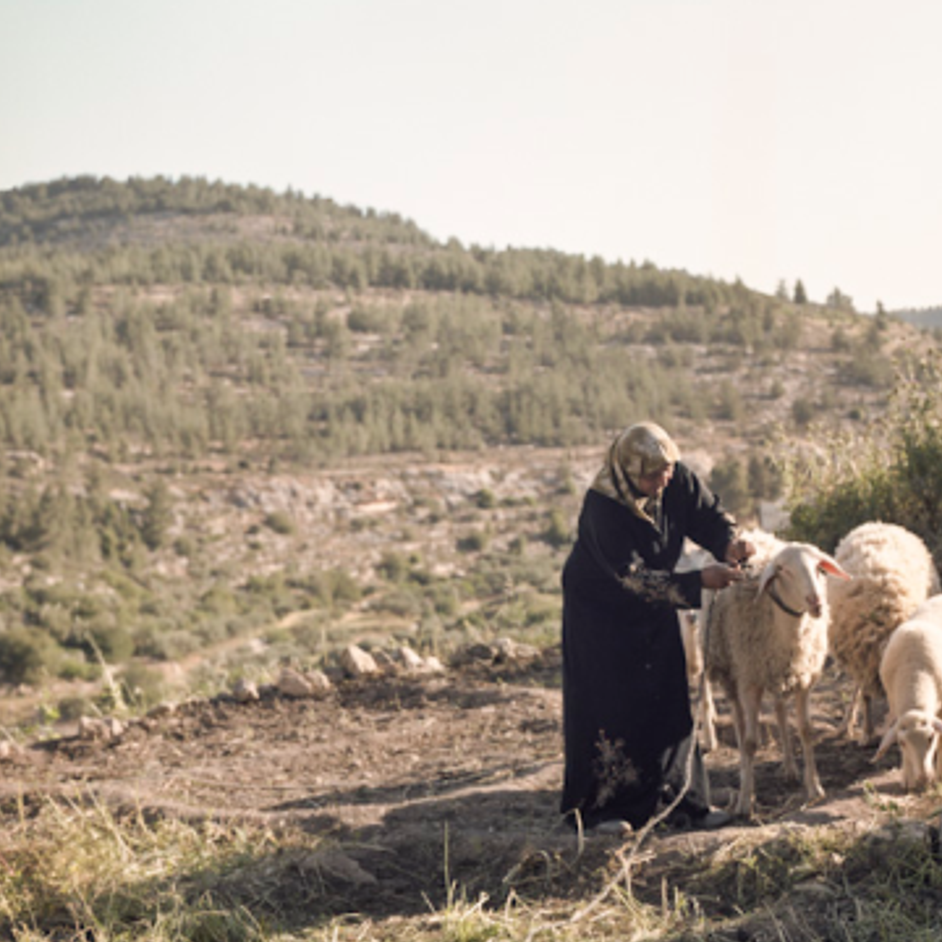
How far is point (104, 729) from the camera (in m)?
8.297
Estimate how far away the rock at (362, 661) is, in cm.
935.2
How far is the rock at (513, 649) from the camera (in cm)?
969.5
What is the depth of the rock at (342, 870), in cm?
509.8
